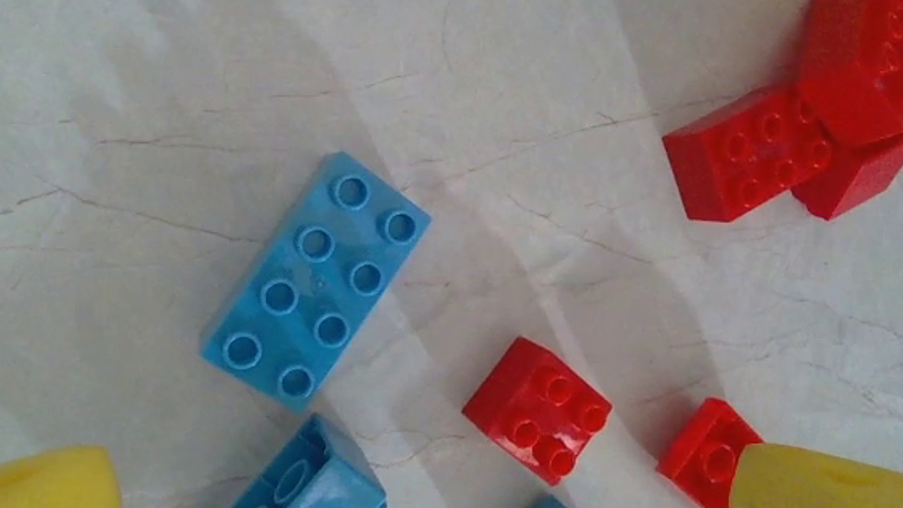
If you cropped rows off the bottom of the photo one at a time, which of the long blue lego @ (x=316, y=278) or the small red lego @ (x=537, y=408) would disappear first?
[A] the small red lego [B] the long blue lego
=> A
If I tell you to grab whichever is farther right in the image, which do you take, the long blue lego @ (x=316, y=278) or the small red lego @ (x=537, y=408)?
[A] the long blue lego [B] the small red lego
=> B
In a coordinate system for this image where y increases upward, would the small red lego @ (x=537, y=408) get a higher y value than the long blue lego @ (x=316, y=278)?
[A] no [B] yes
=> A
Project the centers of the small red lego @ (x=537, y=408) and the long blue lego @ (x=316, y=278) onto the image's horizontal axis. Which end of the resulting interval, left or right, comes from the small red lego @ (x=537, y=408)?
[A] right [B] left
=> A
